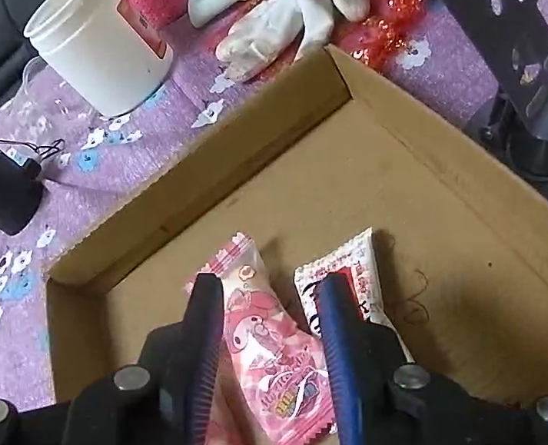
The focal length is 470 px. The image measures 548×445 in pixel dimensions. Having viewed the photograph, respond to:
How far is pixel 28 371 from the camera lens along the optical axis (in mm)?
271

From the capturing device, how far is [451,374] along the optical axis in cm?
15.5

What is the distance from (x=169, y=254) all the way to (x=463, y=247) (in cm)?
15.6

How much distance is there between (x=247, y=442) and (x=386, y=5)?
0.24 metres

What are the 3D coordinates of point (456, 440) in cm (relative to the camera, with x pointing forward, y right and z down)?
(6.4, 2.8, 3.5)

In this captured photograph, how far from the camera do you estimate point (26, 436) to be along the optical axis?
69 millimetres

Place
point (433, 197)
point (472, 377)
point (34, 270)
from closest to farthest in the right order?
1. point (472, 377)
2. point (433, 197)
3. point (34, 270)

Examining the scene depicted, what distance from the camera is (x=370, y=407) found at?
0.08 meters

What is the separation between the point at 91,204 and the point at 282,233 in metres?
0.17

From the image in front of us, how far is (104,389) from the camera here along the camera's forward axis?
0.256 feet

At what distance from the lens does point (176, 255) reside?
0.838 ft

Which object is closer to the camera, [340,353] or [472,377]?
[340,353]

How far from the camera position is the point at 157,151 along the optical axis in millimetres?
317

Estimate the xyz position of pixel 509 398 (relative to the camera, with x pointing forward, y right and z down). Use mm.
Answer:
(140, 80, 62)

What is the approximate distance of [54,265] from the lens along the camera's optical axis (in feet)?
0.81

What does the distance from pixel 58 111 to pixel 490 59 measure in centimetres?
43.3

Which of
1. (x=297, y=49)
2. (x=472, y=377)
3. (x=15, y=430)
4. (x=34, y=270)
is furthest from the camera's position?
(x=34, y=270)

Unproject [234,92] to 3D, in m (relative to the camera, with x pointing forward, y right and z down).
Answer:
(0.310, -0.027, -0.087)

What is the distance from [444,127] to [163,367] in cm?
13.0

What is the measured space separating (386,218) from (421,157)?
33mm

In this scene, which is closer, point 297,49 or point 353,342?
point 353,342

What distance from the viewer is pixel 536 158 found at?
0.18m

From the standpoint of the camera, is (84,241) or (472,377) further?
(84,241)
